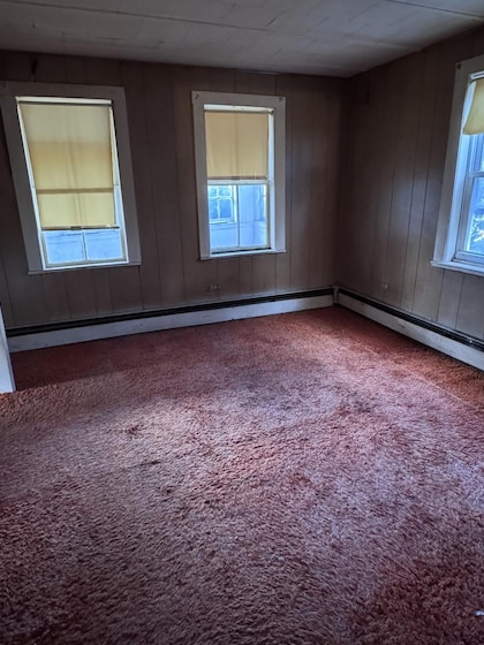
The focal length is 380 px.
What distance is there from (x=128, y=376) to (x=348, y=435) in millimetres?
1671

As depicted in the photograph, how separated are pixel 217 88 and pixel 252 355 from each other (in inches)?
96.5

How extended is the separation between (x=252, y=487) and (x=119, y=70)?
10.9 ft

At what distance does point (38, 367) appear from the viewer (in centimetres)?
311

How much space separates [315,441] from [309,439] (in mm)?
36

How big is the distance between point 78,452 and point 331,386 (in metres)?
1.71

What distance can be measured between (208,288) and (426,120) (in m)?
2.44

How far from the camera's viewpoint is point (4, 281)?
10.6 ft

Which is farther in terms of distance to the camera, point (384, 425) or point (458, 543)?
point (384, 425)

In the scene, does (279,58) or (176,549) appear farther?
(279,58)

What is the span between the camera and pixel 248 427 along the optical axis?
238 cm

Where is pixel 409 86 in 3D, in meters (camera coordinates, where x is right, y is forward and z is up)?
(1.42, 3.13, 2.01)

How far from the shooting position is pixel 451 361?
125 inches

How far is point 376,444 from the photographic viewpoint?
224cm

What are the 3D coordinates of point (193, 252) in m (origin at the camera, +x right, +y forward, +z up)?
(-0.49, 3.76, 0.71)

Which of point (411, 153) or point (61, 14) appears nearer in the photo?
point (61, 14)

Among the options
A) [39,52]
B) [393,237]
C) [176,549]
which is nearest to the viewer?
[176,549]

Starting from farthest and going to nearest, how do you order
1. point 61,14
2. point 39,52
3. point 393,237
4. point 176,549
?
point 393,237
point 39,52
point 61,14
point 176,549

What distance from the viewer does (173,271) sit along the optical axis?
3.74 meters

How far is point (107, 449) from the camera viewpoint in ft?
7.22

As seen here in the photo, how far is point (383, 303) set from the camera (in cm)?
385

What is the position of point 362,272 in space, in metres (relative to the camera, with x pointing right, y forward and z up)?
(1.27, 4.06, 0.55)

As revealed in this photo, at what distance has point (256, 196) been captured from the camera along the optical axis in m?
3.84
